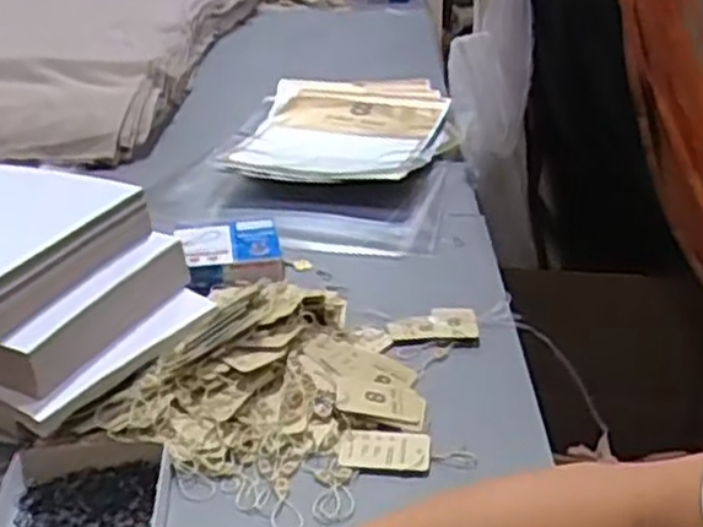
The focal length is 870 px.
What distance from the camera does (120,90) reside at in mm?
1226

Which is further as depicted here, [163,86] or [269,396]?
[163,86]

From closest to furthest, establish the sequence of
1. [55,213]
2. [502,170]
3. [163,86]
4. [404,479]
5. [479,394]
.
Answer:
[404,479] → [479,394] → [55,213] → [502,170] → [163,86]

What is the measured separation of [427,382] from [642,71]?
716 millimetres

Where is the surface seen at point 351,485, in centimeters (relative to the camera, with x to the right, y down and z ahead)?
(0.0, 15.5, 60.1)

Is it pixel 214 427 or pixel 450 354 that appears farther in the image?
pixel 450 354

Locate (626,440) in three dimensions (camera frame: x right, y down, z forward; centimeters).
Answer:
(39.0, 25.2, 123.9)

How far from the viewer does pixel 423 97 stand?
1296 millimetres

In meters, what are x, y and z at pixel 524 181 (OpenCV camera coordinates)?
(0.222, -0.105, 1.118)

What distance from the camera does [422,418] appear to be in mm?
656

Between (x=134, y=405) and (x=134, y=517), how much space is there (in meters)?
0.09

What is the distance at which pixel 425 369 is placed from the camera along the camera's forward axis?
72.5 centimetres

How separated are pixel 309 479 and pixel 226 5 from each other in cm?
146.1

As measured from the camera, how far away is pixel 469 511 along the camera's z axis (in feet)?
1.12

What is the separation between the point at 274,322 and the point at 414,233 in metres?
0.30

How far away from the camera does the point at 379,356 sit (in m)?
0.72

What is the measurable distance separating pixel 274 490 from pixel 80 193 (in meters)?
0.33

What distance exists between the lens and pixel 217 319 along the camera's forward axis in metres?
0.69

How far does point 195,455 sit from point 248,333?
11.5 cm

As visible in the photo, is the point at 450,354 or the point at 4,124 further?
the point at 4,124

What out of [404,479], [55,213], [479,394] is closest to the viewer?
[404,479]

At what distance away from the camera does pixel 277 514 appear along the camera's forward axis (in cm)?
57.5

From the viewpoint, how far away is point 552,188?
1.23 metres
